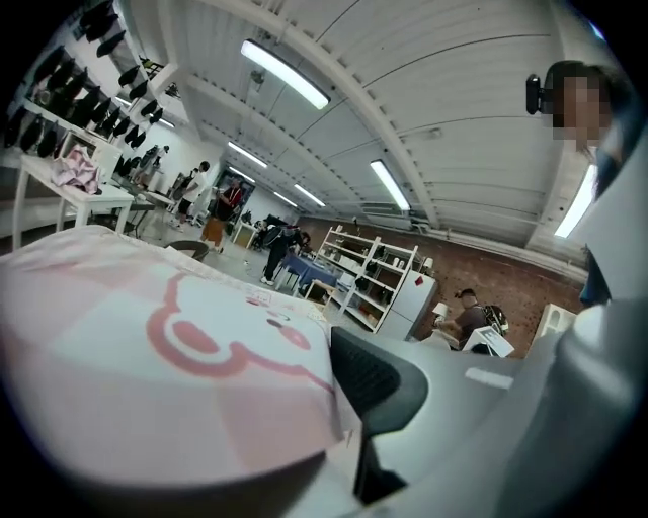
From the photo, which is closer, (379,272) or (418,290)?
(418,290)

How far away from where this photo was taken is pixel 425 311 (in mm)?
2664

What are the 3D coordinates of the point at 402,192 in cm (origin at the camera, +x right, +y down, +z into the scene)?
(129.1, -107.5, 230.4)

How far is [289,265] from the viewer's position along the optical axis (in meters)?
2.61

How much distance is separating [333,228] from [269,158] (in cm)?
318.5

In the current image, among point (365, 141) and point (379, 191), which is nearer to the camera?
point (365, 141)

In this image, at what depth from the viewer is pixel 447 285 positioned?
2608 millimetres

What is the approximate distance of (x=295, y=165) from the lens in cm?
384.7

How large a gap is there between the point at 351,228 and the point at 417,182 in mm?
2998

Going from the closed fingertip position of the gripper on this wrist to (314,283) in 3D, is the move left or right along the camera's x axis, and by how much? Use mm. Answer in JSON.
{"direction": "left", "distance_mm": 157}

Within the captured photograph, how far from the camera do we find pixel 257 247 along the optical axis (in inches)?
209.29

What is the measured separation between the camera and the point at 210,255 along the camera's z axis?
264.7cm

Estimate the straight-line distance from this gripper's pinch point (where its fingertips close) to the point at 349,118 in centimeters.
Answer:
260.5

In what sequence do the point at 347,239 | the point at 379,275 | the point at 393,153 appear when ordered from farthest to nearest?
1. the point at 347,239
2. the point at 379,275
3. the point at 393,153

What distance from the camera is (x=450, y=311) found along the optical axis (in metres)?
2.40

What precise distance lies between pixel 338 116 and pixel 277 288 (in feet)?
10.04

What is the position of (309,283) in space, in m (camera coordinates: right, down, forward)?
(-0.240, 0.402, 2.191)

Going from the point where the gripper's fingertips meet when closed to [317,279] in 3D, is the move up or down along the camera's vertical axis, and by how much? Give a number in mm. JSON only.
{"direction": "down", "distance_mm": 303}

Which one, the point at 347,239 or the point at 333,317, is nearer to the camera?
the point at 333,317

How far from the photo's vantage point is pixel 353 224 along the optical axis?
5079mm

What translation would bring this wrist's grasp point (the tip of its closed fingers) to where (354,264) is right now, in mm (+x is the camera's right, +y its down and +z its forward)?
(724, 154, 3676)

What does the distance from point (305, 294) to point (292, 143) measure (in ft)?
10.14

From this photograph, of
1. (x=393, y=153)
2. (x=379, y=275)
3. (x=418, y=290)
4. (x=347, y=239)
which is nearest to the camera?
(x=393, y=153)

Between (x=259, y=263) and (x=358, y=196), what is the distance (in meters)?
3.28

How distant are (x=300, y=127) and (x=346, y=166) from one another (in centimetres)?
120.1

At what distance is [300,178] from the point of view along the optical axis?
4.54 m

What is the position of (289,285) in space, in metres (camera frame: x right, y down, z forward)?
(-0.849, 0.683, 3.431)
